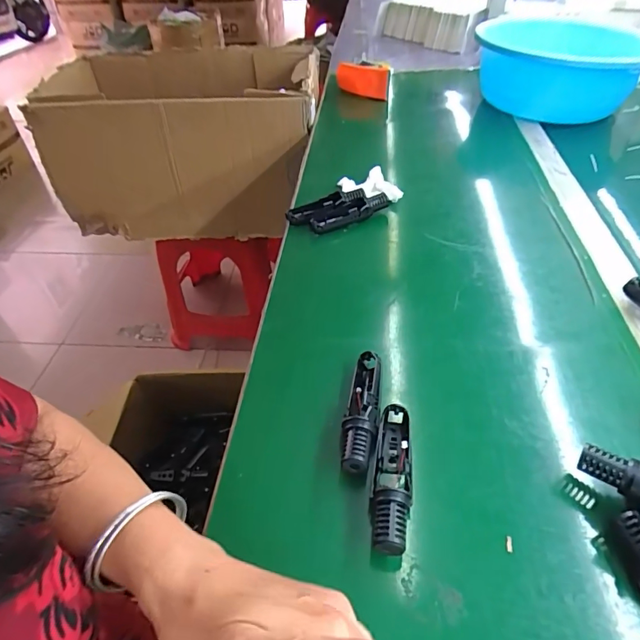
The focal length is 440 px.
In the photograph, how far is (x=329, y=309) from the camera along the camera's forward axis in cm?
52.7

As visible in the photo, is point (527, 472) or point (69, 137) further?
point (69, 137)

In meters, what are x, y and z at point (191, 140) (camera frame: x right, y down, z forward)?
(-0.290, -0.404, 0.997)

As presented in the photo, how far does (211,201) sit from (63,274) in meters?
1.240

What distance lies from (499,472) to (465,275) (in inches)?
10.12

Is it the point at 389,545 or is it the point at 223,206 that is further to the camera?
the point at 223,206

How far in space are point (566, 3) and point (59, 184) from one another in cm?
145.1

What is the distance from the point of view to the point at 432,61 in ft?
4.337

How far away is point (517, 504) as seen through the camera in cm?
35.0

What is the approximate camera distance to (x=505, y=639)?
0.948 ft

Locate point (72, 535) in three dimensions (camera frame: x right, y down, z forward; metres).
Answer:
(-0.148, 0.129, 0.266)

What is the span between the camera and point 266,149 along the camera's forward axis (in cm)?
99.0

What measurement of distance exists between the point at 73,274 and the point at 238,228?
1220mm

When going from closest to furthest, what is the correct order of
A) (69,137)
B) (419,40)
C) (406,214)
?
(406,214), (69,137), (419,40)

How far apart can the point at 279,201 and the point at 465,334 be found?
70.7 cm

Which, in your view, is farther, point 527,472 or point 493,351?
point 493,351

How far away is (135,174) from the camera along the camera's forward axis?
1.055 metres

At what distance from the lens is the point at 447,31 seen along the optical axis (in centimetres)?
123.3

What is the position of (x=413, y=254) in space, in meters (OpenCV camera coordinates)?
(0.124, -0.088, 0.588)

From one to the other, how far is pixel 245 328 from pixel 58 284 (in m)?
1.158

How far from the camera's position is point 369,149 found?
91.4 cm

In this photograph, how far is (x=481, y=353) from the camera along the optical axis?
45.7 centimetres

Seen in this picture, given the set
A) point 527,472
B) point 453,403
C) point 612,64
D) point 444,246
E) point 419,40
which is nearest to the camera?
point 527,472
